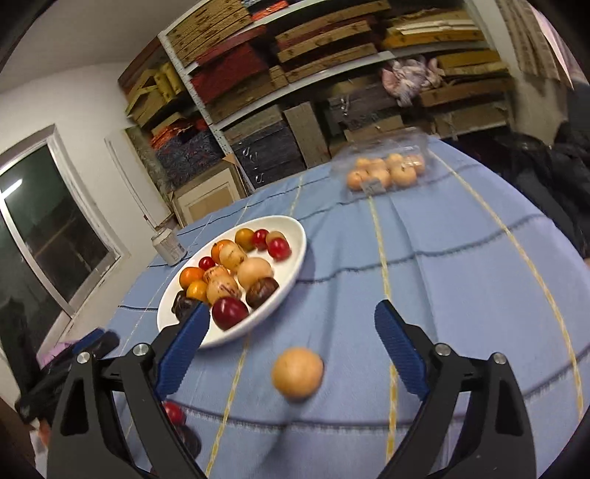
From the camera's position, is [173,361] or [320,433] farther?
[320,433]

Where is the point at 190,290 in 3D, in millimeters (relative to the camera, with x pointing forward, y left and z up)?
(289, 142, -66)

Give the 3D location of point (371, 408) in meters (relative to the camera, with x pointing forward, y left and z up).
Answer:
(0.125, -0.058, -0.121)

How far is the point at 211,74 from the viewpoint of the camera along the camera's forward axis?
3.149ft

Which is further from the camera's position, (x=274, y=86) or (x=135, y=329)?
(x=274, y=86)

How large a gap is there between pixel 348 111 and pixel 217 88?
752mm

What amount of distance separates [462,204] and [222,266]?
35.3cm

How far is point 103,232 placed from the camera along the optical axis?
1134 mm

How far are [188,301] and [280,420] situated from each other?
0.186m

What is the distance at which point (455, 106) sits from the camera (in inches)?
31.93

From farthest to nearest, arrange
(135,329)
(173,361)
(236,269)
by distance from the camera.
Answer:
(135,329) > (236,269) > (173,361)

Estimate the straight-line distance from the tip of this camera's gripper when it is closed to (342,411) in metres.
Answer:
0.098

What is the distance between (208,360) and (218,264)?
175 millimetres

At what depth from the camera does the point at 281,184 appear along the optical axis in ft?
2.033

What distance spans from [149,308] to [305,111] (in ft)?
4.046

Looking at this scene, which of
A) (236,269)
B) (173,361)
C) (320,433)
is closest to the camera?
(173,361)

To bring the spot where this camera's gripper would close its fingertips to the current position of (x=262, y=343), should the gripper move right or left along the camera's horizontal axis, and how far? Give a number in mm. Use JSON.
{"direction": "left", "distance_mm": 32}

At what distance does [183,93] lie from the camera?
123.3 cm

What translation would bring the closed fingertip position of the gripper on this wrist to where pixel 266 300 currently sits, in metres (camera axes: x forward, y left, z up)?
(0.109, 0.028, -0.026)

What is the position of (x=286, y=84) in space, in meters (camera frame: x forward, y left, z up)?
(1.033, 0.027, 0.872)

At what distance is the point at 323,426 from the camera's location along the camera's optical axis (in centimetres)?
12.8

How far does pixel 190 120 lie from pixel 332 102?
120.2cm

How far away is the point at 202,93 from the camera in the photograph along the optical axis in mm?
1042

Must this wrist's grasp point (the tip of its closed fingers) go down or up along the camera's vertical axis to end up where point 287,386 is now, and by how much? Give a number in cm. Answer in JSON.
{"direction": "down", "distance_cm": 7.5}

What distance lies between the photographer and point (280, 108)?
1196mm

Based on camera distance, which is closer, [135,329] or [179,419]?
[179,419]

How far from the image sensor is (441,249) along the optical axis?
0.673 feet
